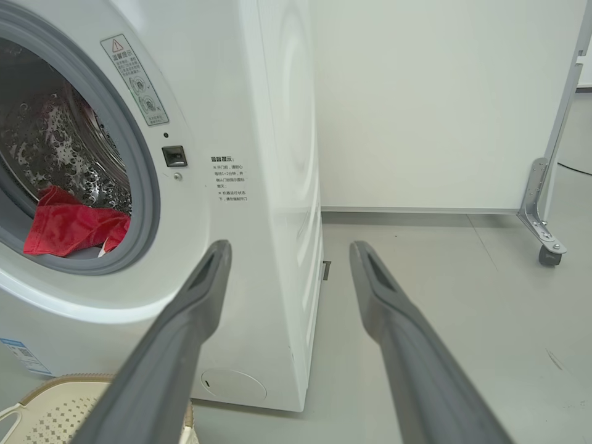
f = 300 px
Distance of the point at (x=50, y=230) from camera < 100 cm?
yes
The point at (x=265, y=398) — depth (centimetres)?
49.5 cm or so.
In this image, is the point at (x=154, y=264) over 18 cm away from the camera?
yes
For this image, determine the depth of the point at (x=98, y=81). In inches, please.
Maybe 11.1 in.
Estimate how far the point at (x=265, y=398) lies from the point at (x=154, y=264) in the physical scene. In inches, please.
roughly 11.8 in
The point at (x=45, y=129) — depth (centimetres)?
Maybe 56.5 cm.
